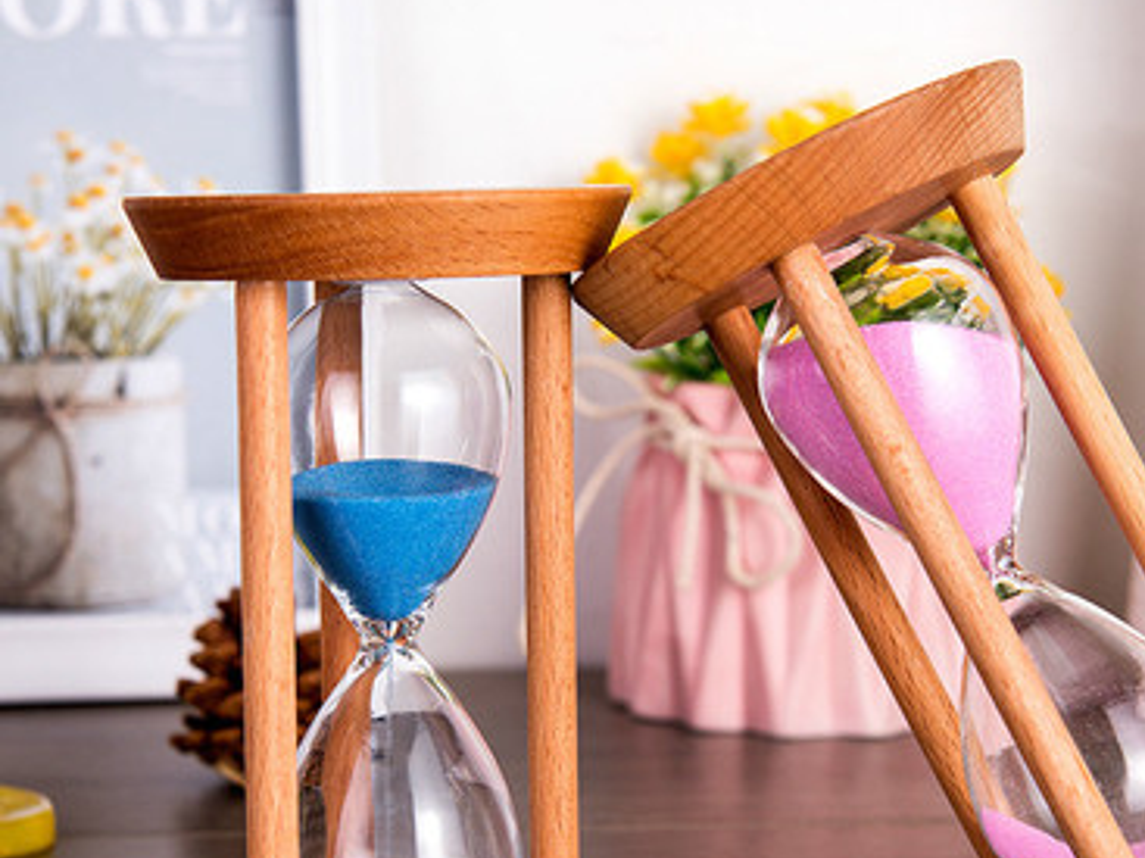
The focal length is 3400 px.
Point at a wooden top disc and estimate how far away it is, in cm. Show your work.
Location: (375, 232)
Opposite edges: (145, 238), (613, 226)
Span in the image = sqrt((613 - 145)**2 + (238 - 226)**2) = 468 px
Actual span ~ 7.0 cm
Distance = focal length * actual span / span in the image = 3400 * 7.0 / 468 = 50.9 cm
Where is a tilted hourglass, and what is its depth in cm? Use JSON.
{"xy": [1037, 653], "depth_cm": 53.7}
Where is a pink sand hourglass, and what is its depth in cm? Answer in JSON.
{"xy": [1056, 625], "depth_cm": 53.8}
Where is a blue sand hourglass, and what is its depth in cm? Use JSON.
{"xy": [385, 578], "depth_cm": 52.1}
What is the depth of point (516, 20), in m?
0.86
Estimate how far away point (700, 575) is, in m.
0.82
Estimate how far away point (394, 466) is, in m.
0.52
